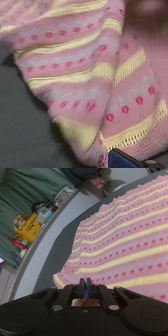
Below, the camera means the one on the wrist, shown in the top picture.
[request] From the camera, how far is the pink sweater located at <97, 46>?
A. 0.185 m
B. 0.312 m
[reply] A
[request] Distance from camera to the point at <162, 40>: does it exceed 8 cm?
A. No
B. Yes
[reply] B
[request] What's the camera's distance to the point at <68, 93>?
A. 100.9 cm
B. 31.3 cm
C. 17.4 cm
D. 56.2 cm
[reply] C
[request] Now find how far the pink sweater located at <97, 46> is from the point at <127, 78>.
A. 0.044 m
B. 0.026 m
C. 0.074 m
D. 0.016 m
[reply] A
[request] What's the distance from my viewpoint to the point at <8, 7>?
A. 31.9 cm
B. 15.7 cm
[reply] A
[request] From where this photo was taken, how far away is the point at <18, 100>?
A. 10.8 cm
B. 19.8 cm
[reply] B
